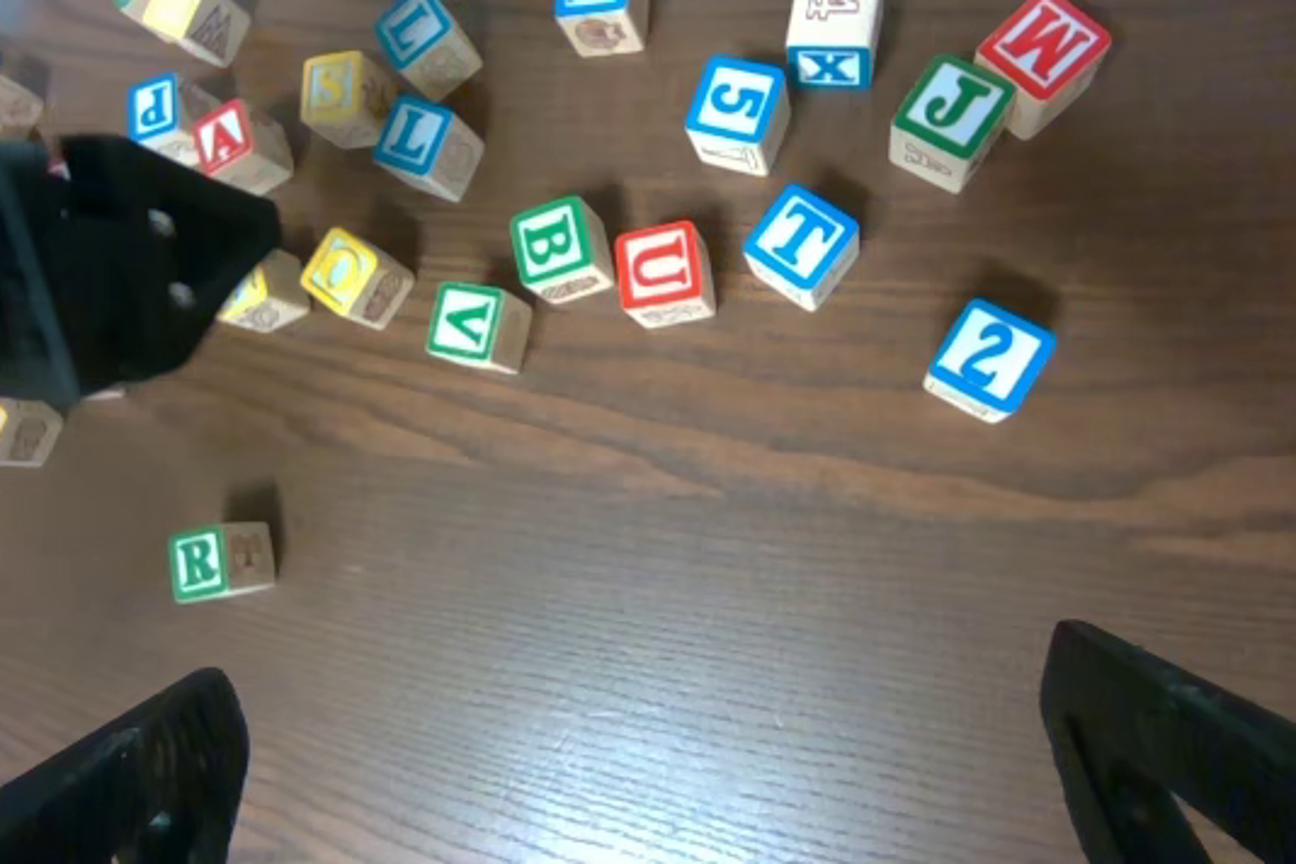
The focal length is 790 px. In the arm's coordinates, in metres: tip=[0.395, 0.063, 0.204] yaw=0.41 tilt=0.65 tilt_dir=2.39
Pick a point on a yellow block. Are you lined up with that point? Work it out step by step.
Yellow block: at (340, 268)
Where the gripper would land, going straight down: (780, 603)
Error right in the picture ≈ -0.175 m
Error up in the picture ≈ 0.137 m
Picture right, in the arm's axes = (cos(yaw), sin(yaw)) = (cos(0.41), sin(0.41)) = (0.917, 0.399)
Picture up, in the arm's axes = (-sin(yaw), cos(yaw)) = (-0.399, 0.917)
Move = error right × picture right + error up × picture up = -0.175 × (0.917, 0.399) + 0.137 × (-0.399, 0.917) = (-0.215, 0.056) m
Goal = tip + move = (0.395, 0.063) + (-0.215, 0.056) = (0.180, 0.119) m
Length of the move = √((-0.215)² + 0.056²) = 0.222 m
Lined up (within 0.02 m)? 0.222 ≥ 0.02, so no
